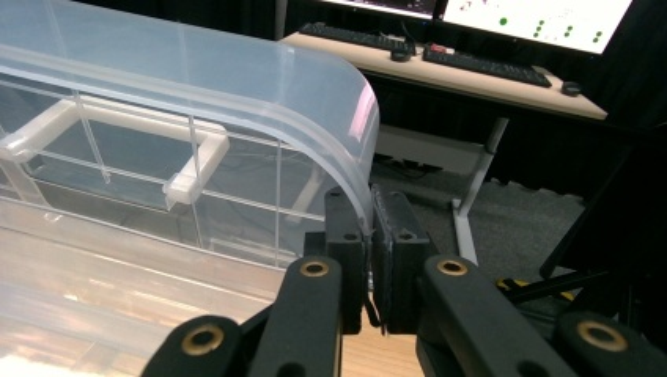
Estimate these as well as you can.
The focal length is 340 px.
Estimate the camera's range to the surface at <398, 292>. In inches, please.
3.2 in
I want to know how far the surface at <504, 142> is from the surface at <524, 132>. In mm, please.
111 mm
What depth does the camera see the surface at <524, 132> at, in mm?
1863 mm
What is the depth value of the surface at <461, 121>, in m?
1.760 m
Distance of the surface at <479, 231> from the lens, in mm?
1637 mm
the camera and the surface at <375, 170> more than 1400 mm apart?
yes
